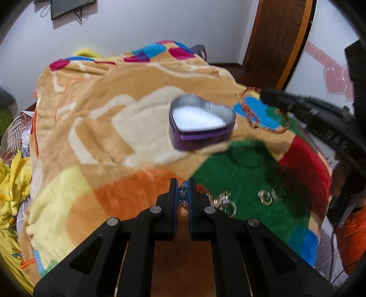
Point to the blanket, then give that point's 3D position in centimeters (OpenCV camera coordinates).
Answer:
(103, 141), at (-11.8, -0.8, 18.4)

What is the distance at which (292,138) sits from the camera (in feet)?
0.679

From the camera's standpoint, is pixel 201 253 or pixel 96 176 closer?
pixel 201 253

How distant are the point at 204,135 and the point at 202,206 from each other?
0.102 m

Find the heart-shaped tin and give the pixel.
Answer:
(202, 125)

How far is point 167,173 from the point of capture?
16.2cm

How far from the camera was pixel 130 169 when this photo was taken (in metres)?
0.151

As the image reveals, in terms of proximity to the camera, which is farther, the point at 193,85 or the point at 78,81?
the point at 78,81

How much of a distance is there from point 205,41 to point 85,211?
5.933 ft

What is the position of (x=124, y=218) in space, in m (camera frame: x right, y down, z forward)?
(-0.052, 0.063, 0.105)

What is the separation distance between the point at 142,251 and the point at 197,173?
126 millimetres

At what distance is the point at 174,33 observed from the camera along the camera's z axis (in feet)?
3.548

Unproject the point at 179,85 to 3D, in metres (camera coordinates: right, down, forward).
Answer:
(-0.008, -0.130, 0.279)

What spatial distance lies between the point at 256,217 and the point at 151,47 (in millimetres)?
761

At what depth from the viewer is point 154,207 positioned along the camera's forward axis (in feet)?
0.264

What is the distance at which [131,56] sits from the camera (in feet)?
1.822

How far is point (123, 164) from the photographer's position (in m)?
0.166

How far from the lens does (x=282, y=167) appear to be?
0.172 meters

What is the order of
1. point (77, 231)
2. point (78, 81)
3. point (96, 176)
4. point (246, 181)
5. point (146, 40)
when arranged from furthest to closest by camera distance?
1. point (146, 40)
2. point (78, 81)
3. point (246, 181)
4. point (96, 176)
5. point (77, 231)
